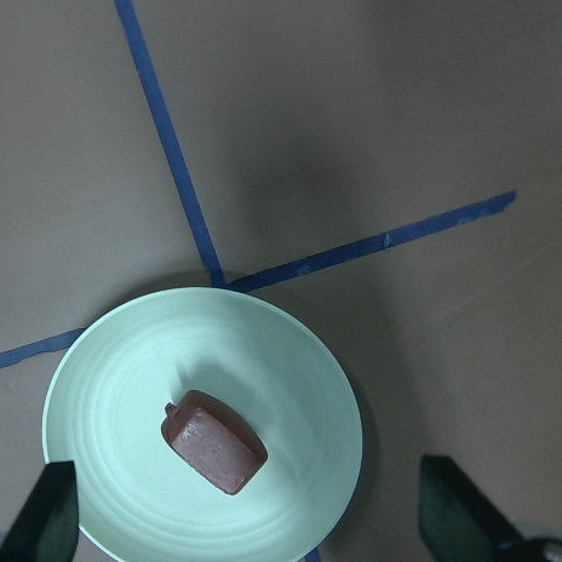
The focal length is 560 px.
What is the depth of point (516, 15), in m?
0.318
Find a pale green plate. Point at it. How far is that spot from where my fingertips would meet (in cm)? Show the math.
Where the fingertips would meet: at (244, 474), depth ≈ 16.0 cm
Pale green plate: at (228, 344), depth ≈ 35.8 cm
Ahead = object depth - fingertip depth = 35.8 - 16.0 = 19.8 cm
Right of the fingertips ≈ 0.5 cm
Down from the fingertips ≈ -1.2 cm
Total distance = sqrt(ahead^2 + right^2 + down^2) = sqrt(19.8^2 + 0.5^2 + (-1.2)^2) = 19.8 cm
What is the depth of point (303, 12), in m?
0.327
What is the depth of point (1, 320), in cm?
37.4
